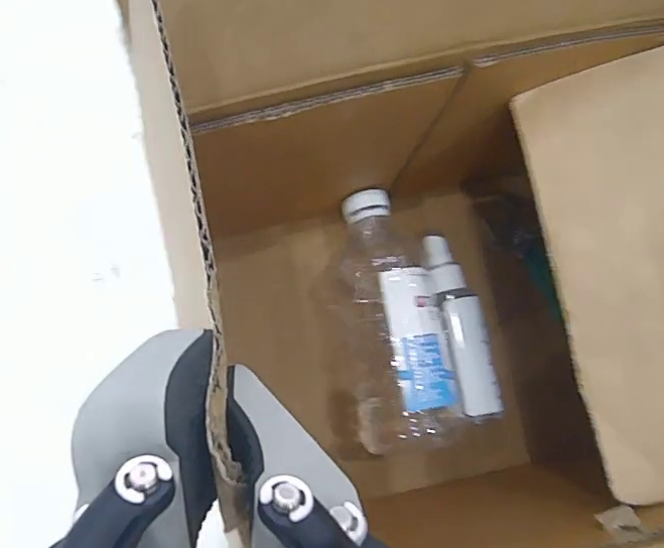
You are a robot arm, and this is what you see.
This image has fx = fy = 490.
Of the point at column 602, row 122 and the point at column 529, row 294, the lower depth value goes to the point at column 602, row 122.
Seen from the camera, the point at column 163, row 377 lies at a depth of four inches.
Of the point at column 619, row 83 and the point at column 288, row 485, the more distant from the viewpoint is the point at column 619, row 83.
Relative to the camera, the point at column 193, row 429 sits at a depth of four inches.
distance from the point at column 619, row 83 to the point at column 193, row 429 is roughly eleven inches
